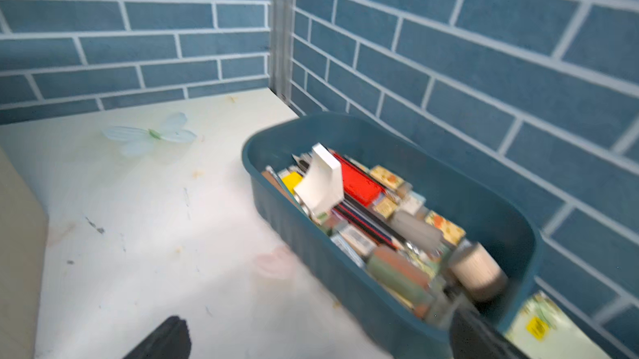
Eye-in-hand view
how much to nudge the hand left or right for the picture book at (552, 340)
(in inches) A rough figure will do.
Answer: That's 7in to the right.
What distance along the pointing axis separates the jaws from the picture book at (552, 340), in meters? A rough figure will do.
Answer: Still 0.07m.
